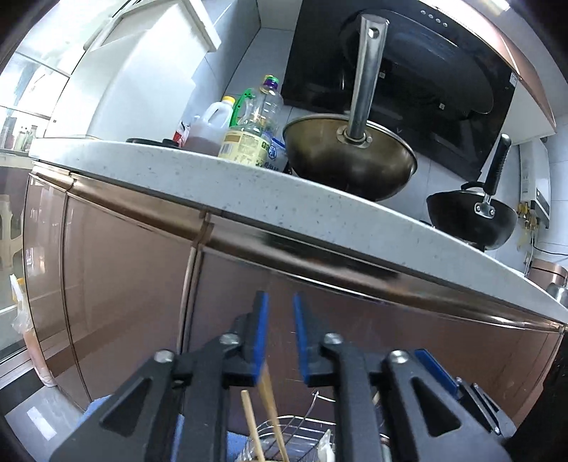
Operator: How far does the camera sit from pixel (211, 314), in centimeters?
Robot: around 19.8 centimeters
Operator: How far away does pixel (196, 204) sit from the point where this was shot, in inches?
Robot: around 7.2 inches
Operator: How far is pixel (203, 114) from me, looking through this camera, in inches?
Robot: around 18.4 inches
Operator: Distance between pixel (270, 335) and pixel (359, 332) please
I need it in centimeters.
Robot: around 8.7 centimeters
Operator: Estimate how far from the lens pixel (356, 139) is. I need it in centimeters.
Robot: around 31.7 centimeters
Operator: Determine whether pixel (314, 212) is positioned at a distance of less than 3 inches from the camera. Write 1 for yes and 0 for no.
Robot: 0
